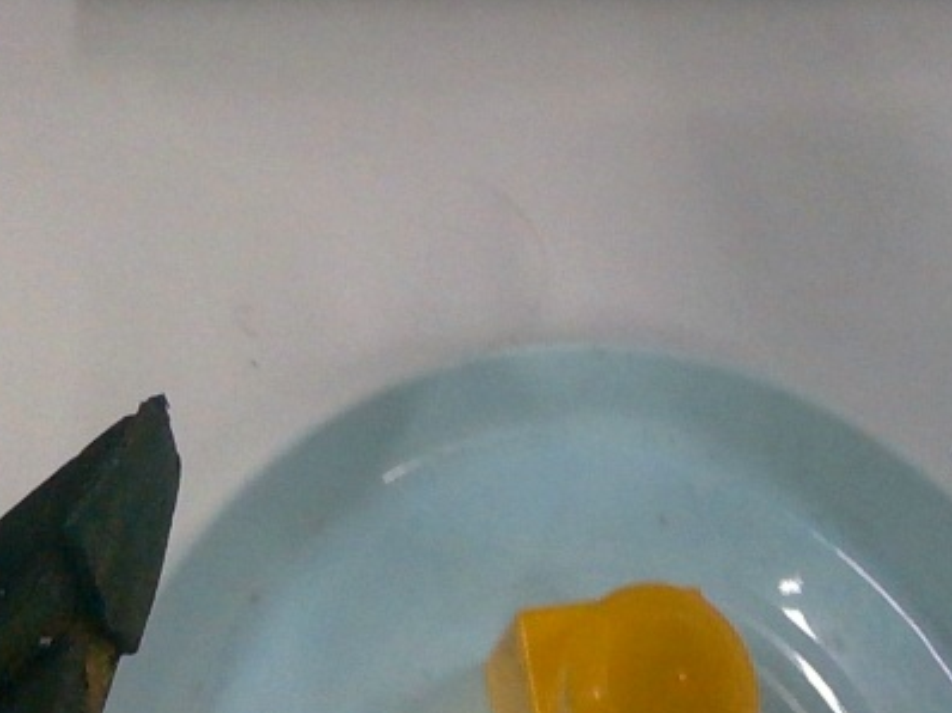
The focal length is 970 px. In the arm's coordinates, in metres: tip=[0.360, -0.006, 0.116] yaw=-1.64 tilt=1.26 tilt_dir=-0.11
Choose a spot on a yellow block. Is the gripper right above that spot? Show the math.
Yellow block: at (627, 692)
Going straight down, the gripper lands at: (497, 643)
Error right in the image ≈ 0.015 m
Error up in the image ≈ -0.011 m
Image right, in the arm's axes = (cos(yaw), sin(yaw)) = (cos(-1.64), sin(-1.64)) = (-0.069, -0.998)
Image up, in the arm's axes = (-sin(yaw), cos(yaw)) = (0.998, -0.069)
Move = error right * image right + error up * image up = 0.015 * (-0.069, -0.998) + (-0.011) * (0.998, -0.069) = (-0.012, -0.014) m
Target = tip + move = (0.360, -0.006) + (-0.012, -0.014) = (0.348, -0.020) m
Distance to move = sqrt((-0.012)^2 + (-0.014)^2) = 0.018 m
Lined up (within 0.02 m)? 0.018 < 0.02, so yes
